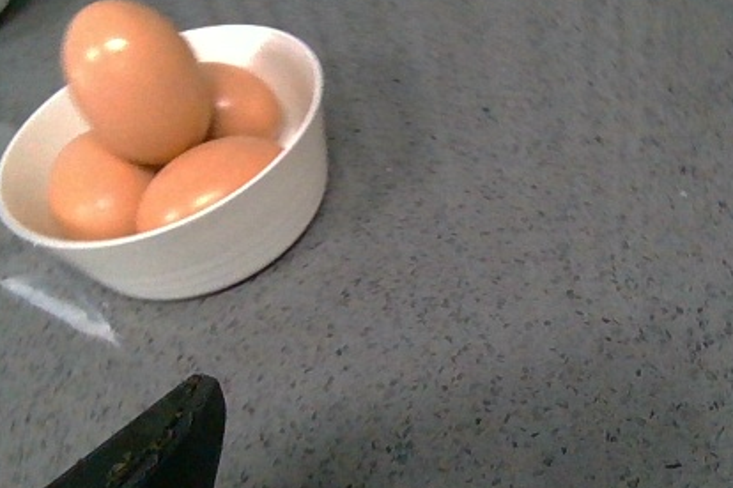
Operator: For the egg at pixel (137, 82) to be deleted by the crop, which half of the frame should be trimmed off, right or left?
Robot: Left.
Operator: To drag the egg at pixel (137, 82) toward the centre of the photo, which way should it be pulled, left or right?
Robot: Right.
